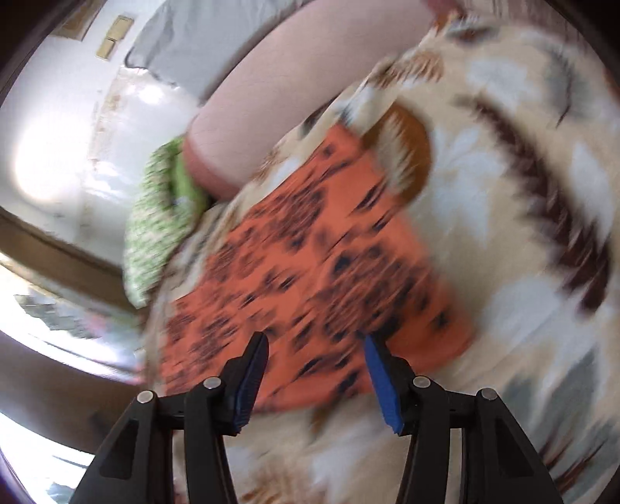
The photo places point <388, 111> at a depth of twenty-three centimetres.
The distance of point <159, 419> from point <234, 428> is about three centimetres.
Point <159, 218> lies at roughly forty-eight centimetres from the camera.
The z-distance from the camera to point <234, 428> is six centimetres.
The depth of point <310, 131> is thirty-five centimetres.
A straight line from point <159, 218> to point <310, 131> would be forty centimetres long.
